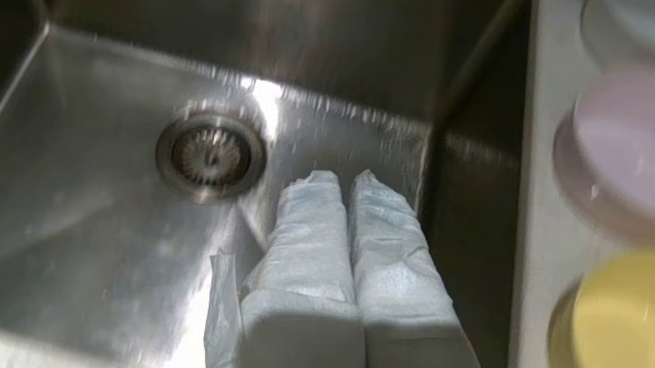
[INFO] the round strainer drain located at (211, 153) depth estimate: 63 centimeters
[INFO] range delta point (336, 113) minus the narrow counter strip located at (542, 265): 30 centimeters
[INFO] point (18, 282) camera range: 52 centimeters
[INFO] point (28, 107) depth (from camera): 62 centimeters
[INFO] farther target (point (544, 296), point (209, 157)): Point (209, 157)
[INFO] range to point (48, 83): 63 centimeters
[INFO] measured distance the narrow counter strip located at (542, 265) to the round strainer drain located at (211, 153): 37 centimeters
